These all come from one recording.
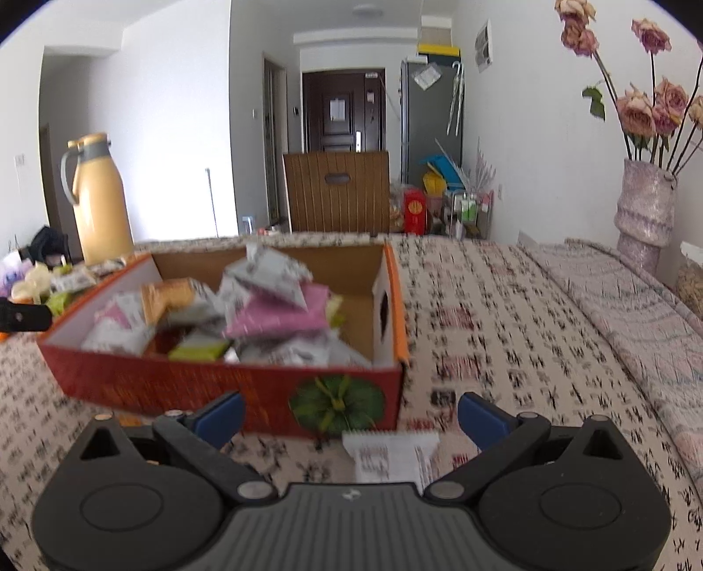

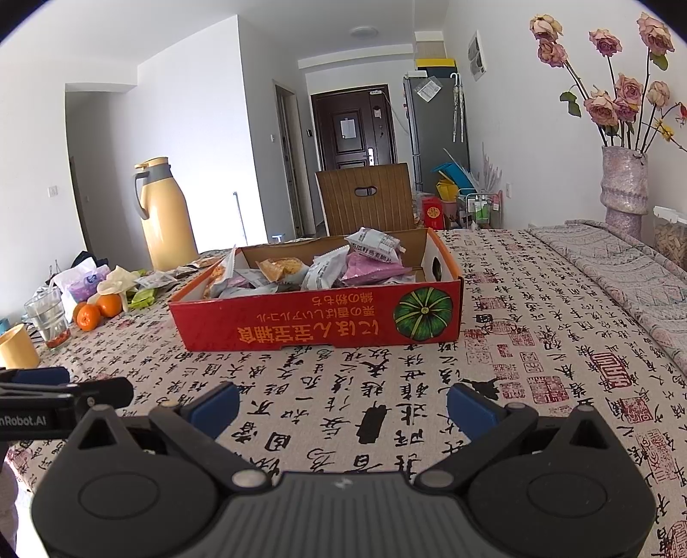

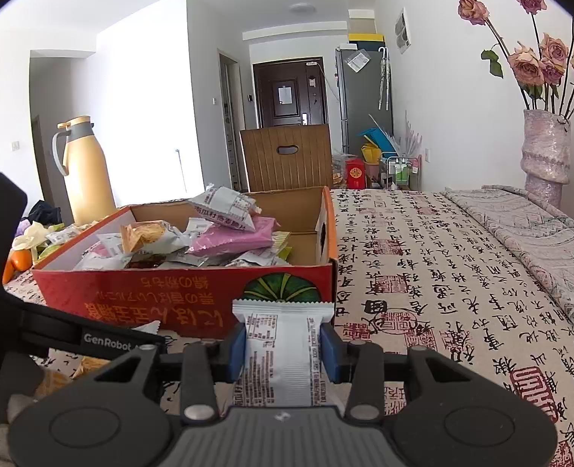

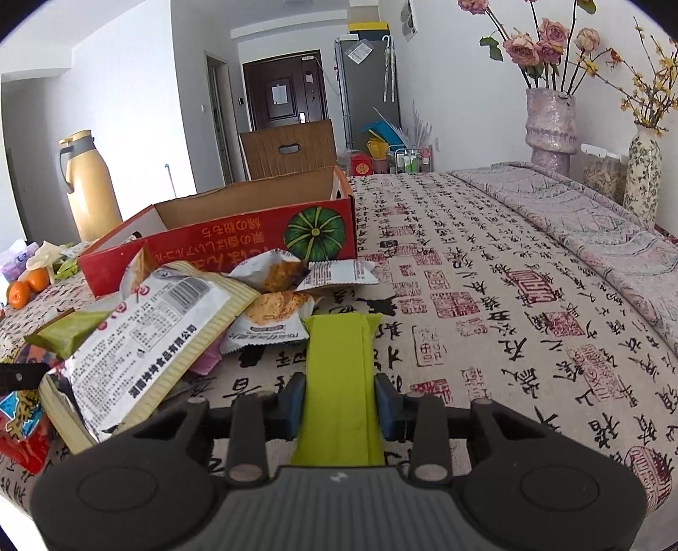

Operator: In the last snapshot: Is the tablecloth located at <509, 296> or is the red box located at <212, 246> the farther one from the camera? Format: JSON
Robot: {"answer": "red box"}
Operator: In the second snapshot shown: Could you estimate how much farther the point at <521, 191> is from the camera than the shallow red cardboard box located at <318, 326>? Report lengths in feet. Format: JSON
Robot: {"answer_ft": 3.8}
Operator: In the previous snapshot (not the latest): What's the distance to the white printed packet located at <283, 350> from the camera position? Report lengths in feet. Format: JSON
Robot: {"answer_ft": 0.4}
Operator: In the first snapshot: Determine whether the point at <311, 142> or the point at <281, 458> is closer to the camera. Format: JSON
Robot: {"answer": "point at <281, 458>"}
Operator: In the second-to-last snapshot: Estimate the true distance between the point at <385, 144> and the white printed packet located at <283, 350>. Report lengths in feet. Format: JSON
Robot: {"answer_ft": 8.5}
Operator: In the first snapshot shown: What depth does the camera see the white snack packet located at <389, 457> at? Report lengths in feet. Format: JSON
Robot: {"answer_ft": 0.6}
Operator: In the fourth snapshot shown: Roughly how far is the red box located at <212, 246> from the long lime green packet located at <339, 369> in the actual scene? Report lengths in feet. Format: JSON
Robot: {"answer_ft": 0.7}
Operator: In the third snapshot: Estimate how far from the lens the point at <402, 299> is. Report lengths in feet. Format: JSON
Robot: {"answer_ft": 0.8}
